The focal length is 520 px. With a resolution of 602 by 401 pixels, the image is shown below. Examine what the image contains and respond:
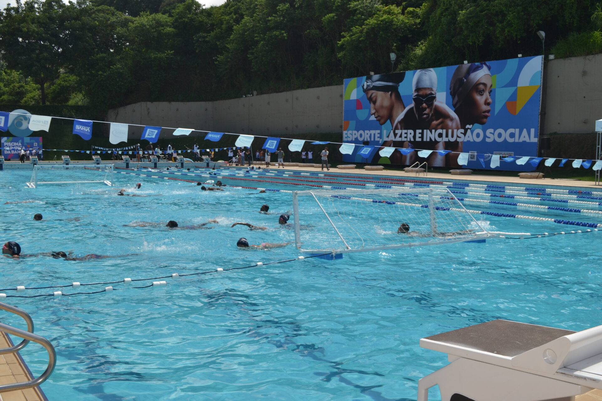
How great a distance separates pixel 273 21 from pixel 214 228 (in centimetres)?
3012

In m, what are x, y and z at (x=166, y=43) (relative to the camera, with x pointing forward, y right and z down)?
(46.97, -12.18, -14.25)

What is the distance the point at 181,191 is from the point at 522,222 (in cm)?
1120

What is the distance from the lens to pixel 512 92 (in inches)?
866

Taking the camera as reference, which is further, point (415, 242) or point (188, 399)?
point (415, 242)

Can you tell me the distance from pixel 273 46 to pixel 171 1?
22.1 metres

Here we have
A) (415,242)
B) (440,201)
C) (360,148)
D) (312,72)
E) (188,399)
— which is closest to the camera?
(188,399)

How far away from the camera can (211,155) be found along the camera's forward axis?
34188mm

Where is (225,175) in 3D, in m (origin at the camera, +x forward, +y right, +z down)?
(24.41, -3.56, -1.19)

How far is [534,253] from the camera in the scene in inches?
342

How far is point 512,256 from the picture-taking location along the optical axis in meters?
8.53

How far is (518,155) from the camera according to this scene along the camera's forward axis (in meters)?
21.8

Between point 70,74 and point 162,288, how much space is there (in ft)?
160

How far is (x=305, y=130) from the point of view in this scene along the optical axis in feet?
115

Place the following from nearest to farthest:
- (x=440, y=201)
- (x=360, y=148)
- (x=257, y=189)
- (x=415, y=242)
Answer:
(x=415, y=242)
(x=440, y=201)
(x=257, y=189)
(x=360, y=148)

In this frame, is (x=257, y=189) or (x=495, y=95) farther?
(x=495, y=95)

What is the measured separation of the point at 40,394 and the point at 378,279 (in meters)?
4.80

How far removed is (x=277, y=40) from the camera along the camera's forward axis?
38.1 m

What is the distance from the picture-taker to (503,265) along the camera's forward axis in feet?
26.2

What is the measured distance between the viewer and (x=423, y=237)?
31.7 ft

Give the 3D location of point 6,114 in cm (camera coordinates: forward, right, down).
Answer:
(1420, -804, -235)

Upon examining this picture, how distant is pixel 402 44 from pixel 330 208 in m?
20.5

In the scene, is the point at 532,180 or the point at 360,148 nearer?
the point at 532,180
